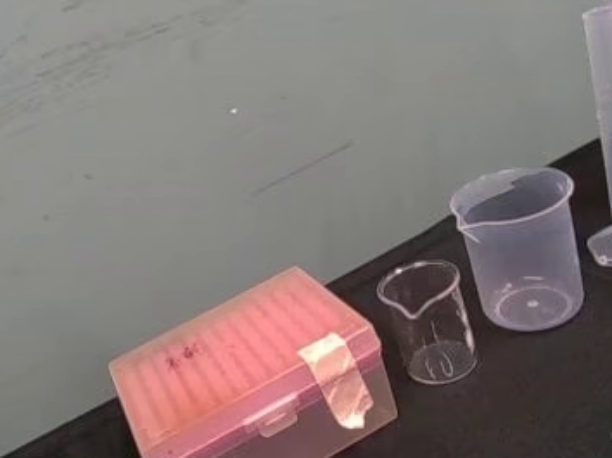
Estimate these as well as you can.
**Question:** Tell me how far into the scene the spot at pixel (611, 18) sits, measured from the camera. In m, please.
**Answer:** 0.33 m.

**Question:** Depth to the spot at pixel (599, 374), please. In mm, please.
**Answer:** 316 mm.

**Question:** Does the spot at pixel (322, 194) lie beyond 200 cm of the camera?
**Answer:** No.

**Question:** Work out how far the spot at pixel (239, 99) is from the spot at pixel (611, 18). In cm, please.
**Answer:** 38 cm.

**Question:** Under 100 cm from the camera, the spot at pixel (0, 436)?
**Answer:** Yes.

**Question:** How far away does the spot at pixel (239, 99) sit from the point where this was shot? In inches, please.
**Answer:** 26 in.

